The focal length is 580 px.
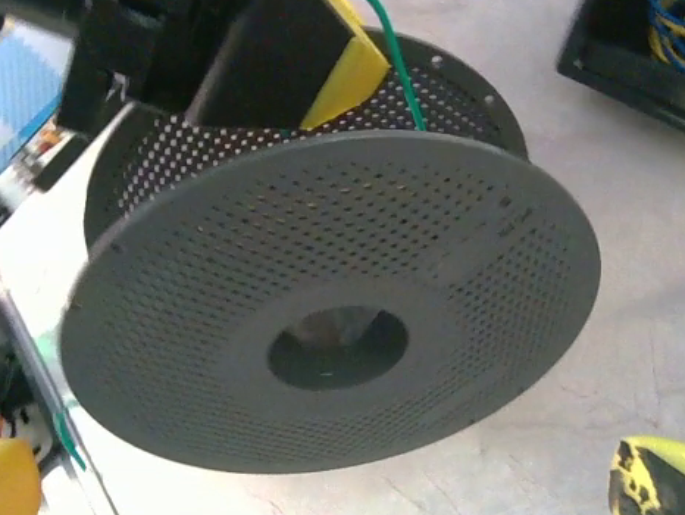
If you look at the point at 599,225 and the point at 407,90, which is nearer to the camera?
the point at 407,90

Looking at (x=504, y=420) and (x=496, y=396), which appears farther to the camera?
(x=504, y=420)

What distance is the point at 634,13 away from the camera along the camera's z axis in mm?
395

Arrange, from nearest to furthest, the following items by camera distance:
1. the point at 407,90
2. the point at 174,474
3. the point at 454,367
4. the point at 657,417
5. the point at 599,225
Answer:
the point at 407,90, the point at 454,367, the point at 657,417, the point at 599,225, the point at 174,474

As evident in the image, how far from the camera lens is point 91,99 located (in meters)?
0.144

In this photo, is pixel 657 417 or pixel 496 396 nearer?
pixel 496 396

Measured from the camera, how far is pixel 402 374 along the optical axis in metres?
0.232

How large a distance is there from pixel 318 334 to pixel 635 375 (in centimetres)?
19.5

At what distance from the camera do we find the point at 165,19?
13.7 cm

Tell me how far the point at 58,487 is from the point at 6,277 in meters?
0.231

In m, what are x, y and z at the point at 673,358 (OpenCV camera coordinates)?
(0.177, 0.054, 0.317)

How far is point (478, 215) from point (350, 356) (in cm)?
8.5

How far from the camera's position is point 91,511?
1.315ft

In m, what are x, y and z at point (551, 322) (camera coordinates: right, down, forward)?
(0.080, 0.025, 0.226)

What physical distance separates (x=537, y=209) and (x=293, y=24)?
9.2cm

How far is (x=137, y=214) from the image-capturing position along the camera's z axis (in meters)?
0.154

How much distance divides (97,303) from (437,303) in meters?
0.112

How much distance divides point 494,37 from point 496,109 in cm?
26.6

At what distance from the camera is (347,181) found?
15.8cm

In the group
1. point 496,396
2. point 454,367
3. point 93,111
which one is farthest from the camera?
point 496,396

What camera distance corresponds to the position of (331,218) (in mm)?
166

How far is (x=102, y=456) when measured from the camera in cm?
41.8

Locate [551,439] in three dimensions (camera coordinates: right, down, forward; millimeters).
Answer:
(114, 99, 320)
